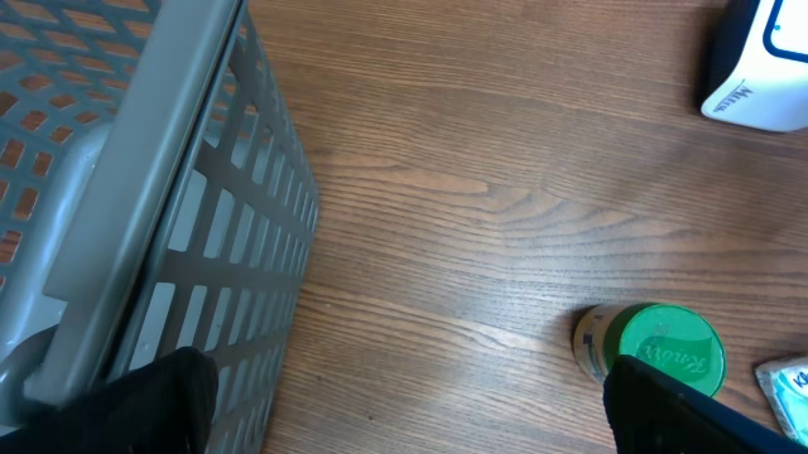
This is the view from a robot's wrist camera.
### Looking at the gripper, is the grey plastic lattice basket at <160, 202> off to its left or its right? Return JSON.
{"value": "left"}

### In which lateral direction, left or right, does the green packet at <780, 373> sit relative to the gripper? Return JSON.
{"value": "right"}

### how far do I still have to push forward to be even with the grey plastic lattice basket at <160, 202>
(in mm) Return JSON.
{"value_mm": 8}

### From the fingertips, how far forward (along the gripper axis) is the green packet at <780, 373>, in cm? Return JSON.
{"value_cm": 15.9}

